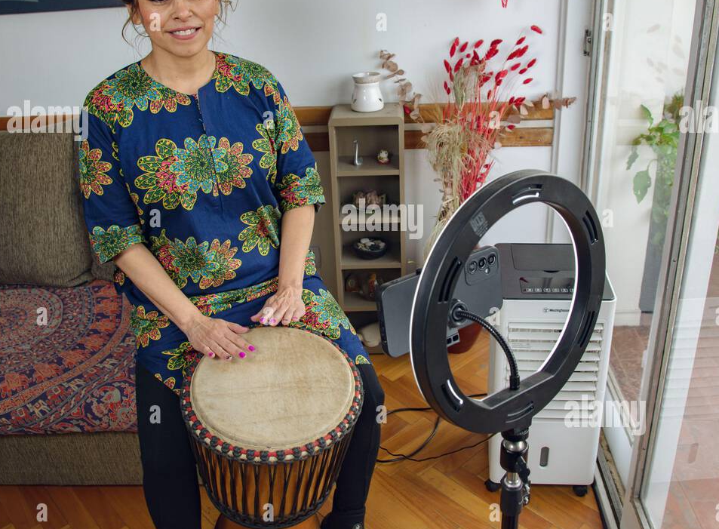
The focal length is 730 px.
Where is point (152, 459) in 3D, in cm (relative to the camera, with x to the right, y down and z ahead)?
(-45, 43, 163)

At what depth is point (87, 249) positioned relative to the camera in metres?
2.56

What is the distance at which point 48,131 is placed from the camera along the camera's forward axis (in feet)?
8.74

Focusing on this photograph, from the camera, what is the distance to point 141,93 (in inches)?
66.9

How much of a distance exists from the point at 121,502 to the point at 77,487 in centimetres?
17

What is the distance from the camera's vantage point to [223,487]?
153 centimetres

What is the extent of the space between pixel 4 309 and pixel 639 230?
202 centimetres

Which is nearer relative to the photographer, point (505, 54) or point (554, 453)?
point (554, 453)

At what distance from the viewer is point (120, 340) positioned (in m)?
2.25

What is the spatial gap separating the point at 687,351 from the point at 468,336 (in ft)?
3.82

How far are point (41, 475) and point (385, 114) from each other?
1580mm

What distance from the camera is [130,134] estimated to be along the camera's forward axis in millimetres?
1683

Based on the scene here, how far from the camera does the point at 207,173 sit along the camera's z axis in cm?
173

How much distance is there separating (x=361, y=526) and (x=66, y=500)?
943 millimetres

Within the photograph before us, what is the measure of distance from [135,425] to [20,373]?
0.37 meters

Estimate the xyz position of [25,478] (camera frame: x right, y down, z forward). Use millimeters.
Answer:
(-984, 629, 2204)

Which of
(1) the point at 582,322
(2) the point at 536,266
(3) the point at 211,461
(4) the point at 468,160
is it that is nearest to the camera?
(1) the point at 582,322

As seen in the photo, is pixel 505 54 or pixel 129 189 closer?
pixel 129 189

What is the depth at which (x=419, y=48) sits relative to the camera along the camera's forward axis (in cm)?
265

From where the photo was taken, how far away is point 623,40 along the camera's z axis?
228cm

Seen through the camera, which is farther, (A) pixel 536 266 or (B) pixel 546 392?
(A) pixel 536 266

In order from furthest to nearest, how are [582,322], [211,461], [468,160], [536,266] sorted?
[468,160]
[536,266]
[211,461]
[582,322]

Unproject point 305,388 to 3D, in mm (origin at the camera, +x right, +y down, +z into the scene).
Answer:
(-111, 255, 1519)
